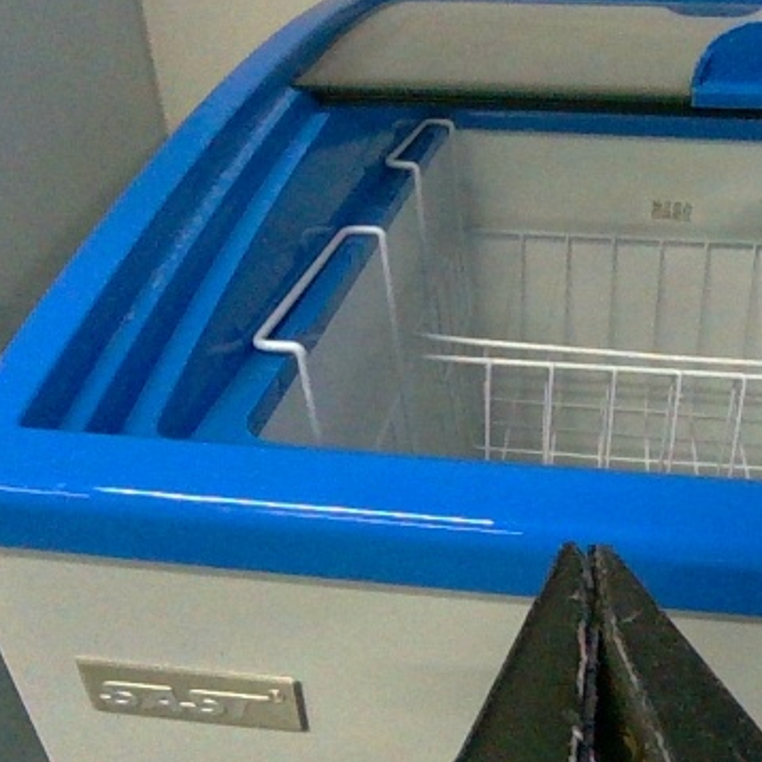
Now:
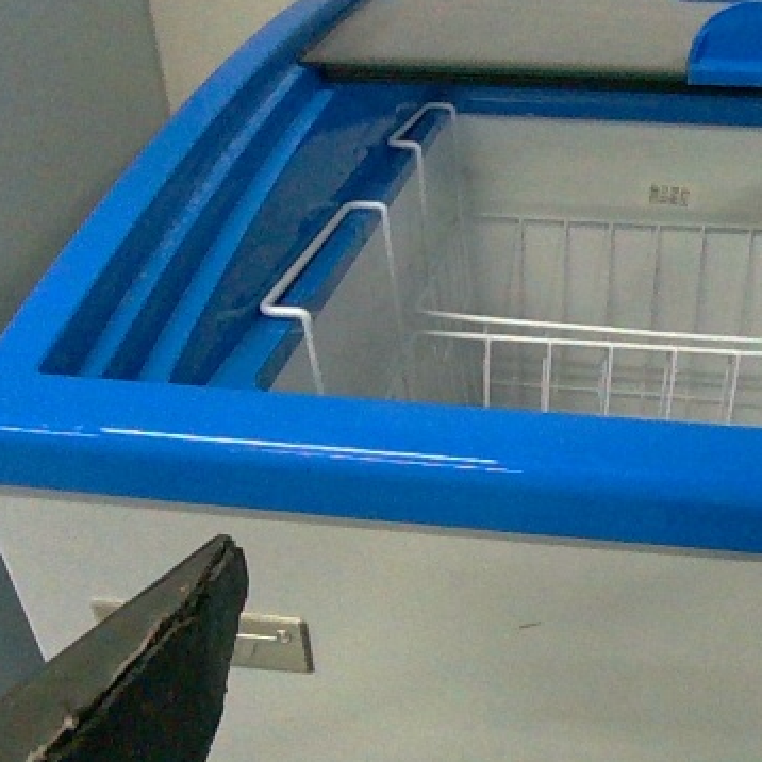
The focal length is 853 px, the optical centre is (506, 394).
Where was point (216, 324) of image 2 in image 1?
[208, 360]
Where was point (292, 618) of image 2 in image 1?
[286, 678]
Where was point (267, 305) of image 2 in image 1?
[260, 339]
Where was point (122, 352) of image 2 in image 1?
[110, 395]
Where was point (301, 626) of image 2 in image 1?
[295, 686]
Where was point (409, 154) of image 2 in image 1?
[407, 174]
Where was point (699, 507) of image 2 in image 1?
[710, 572]
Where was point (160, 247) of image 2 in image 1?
[148, 286]
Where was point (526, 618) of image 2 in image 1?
hidden
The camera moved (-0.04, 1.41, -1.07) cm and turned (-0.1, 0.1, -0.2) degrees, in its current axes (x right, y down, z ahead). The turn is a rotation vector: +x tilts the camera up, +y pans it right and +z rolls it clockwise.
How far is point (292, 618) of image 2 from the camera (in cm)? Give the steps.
In image 1: (286, 678)
Lens distortion: small
With the camera's turn undone = (286, 678) rotated by (0.1, -0.1, 0.2) degrees = (284, 676)
Shift in y = 676 - 618 = 58 px
Pixels from centre = 676 - 394 = 282 px
Depth = (focal length × move down - pixels from centre × move ahead) / shift = (853 × 1.41 - 282 × (-1.07)) / 58 = (1202.73 - (-301.74)) / 58 = 1504.47 / 58 = 25.9 cm
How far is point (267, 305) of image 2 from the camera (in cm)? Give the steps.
In image 1: (260, 339)
Lens distortion: small
With the camera's turn undone = (260, 339) rotated by (0.1, -0.1, 0.2) degrees = (259, 337)
Shift in y = 337 - 305 = 32 px
Pixels from centre = 337 - 394 = -57 px
Depth = (focal length × move down - pixels from centre × move ahead) / shift = (853 × 1.41 - (-57) × (-1.07)) / 32 = (1202.73 - 60.99) / 32 = 1141.74 / 32 = 35.7 cm
